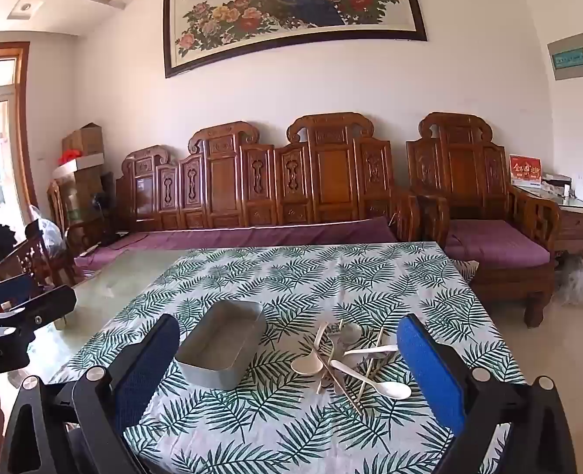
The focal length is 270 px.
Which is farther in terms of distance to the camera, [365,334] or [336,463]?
[365,334]

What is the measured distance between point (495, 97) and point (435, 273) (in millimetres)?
1473

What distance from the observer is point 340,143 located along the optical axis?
1503 millimetres

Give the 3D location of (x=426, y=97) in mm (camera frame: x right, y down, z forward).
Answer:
(830, -859, 1335)

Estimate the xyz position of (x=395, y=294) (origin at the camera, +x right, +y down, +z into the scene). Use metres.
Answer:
(0.260, 0.142, 0.622)

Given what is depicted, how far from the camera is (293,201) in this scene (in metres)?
1.608

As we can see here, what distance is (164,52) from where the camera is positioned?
1.508 metres

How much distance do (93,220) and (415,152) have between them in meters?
2.304

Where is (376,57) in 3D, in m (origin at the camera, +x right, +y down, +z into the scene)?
(0.524, -1.103, 1.318)

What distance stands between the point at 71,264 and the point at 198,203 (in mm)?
1084

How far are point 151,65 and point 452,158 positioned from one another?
223.8cm

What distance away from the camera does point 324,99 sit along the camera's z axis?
1.482m

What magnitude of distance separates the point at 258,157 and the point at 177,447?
1571mm

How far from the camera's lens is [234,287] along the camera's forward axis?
0.747 meters

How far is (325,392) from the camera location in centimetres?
38.4

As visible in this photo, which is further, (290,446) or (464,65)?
(464,65)

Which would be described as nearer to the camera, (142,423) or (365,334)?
(142,423)

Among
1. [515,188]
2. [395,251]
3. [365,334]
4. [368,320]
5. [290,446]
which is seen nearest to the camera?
[290,446]

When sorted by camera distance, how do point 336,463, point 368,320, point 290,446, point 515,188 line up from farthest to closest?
point 515,188, point 368,320, point 290,446, point 336,463

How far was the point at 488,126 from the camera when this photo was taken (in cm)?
125.2

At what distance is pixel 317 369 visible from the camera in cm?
42.9

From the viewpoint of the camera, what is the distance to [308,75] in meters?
1.446

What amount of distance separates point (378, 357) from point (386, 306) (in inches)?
6.83
